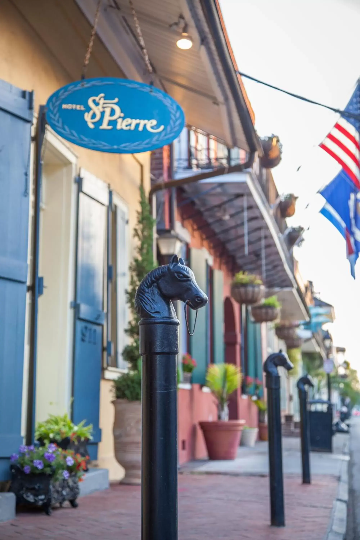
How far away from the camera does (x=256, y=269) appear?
679 inches

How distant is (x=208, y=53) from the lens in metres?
7.00

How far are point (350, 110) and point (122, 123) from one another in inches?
118

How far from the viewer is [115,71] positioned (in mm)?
8039

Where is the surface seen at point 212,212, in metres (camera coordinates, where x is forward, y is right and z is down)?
(12.80, 0.63, -1.11)

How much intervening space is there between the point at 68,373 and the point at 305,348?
3340 centimetres

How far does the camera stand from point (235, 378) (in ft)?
39.2

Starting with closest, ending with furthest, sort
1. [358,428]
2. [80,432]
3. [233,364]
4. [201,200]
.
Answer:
[80,432] → [201,200] → [233,364] → [358,428]

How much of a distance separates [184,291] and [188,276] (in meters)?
0.06

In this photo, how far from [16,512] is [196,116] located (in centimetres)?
547

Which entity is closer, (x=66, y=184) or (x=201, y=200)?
(x=66, y=184)

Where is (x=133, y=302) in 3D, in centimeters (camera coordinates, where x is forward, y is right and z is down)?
(798, -56, 39)

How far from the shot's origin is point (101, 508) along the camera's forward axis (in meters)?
5.57

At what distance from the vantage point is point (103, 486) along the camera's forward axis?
22.2 feet

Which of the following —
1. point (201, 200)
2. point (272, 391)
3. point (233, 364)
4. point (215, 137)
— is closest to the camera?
point (272, 391)

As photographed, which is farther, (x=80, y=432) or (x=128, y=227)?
(x=128, y=227)

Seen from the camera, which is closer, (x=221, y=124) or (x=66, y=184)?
(x=66, y=184)

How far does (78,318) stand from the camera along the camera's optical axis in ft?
22.7

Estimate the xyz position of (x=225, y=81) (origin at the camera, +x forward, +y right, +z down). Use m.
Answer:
(7.49, 0.51, -2.12)

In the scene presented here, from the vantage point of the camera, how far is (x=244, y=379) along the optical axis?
1680 centimetres

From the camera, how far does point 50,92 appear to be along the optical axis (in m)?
6.63

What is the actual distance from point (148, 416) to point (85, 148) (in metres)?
3.52

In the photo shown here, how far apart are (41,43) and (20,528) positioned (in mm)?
4464
